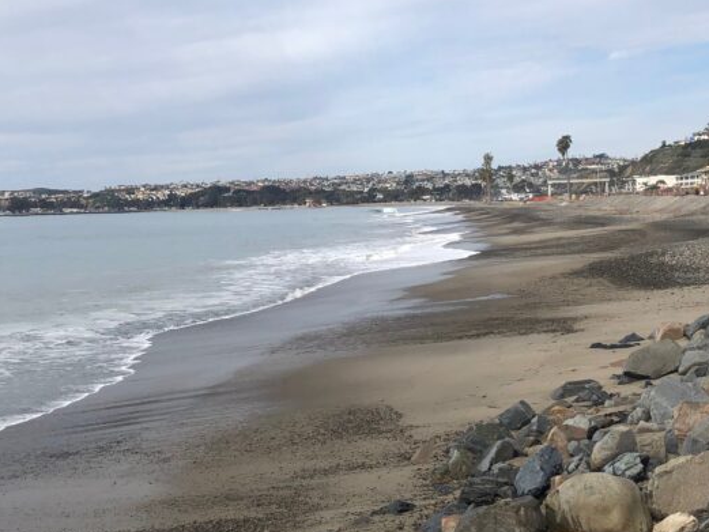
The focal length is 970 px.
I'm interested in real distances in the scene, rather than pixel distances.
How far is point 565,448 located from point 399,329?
442 inches

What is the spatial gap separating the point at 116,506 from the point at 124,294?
23.0 meters

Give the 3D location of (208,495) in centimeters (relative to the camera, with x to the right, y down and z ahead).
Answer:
(-130, 204, 871)

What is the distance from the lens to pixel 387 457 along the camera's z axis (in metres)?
9.44

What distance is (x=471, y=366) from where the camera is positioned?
13887mm

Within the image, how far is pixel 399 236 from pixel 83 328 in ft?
155

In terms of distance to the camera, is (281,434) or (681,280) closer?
(281,434)

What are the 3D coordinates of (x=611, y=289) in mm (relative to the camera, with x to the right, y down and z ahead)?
(6152, 542, 23526)

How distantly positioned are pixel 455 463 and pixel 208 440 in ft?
11.8

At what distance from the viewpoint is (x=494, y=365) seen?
13770 millimetres

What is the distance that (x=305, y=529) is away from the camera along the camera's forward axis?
24.4ft

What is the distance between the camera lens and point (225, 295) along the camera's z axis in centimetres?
2916

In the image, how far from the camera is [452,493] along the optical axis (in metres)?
7.86

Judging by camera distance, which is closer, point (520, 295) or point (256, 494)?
point (256, 494)

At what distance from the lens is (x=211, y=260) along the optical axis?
4767cm

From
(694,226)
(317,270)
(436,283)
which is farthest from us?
(694,226)

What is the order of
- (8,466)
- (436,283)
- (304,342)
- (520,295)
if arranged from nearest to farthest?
1. (8,466)
2. (304,342)
3. (520,295)
4. (436,283)

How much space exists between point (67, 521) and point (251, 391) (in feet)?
18.3

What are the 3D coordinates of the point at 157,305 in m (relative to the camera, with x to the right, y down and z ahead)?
(-5.53, 1.10, 27.05)

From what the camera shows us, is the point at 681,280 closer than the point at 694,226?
Yes

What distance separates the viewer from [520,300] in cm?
2256

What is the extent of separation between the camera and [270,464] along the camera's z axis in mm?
9672

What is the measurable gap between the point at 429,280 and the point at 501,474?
2252cm
